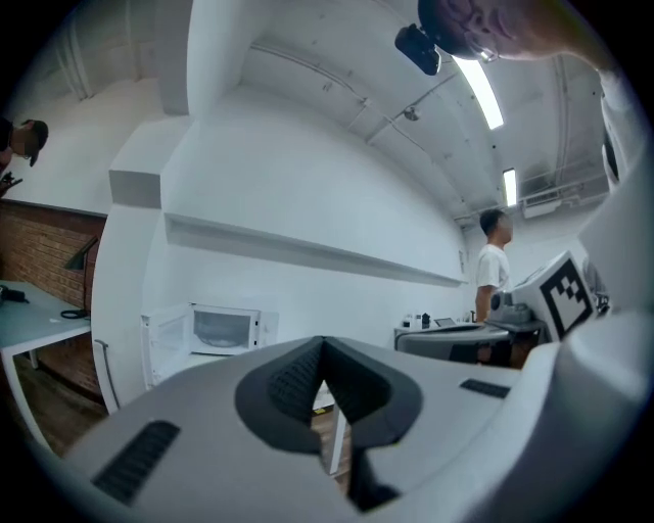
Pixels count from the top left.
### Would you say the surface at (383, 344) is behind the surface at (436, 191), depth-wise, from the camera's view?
no

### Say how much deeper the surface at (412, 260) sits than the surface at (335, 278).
0.39 metres

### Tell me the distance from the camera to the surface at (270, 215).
0.96 metres

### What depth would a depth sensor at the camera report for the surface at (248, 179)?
0.91 metres

